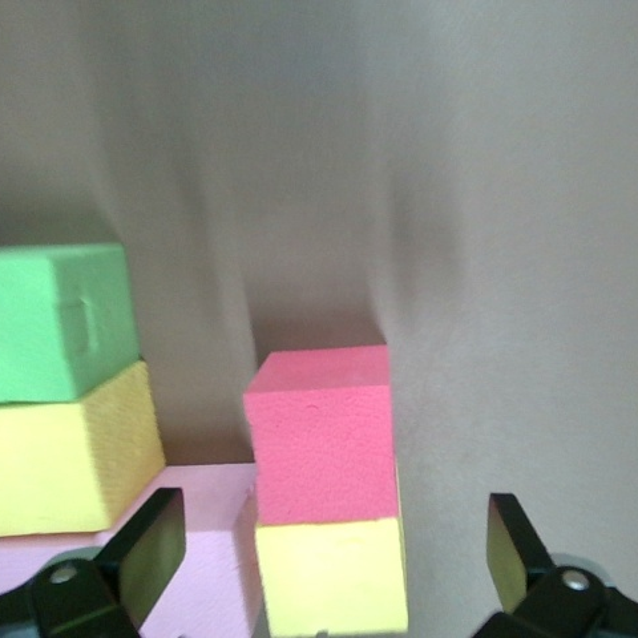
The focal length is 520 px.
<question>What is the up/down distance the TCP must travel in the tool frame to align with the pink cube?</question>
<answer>2.0 cm up</answer>
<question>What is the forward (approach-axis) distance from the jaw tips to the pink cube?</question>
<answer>2.9 cm</answer>
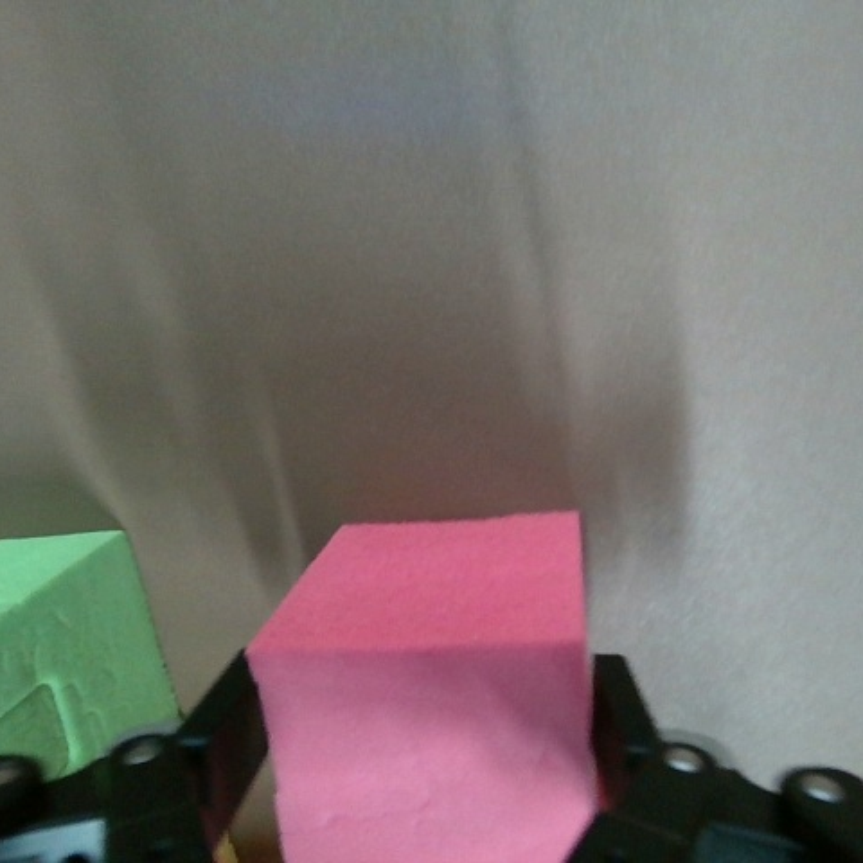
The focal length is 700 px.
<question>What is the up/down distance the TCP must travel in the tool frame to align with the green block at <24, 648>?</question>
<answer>1.9 cm up</answer>
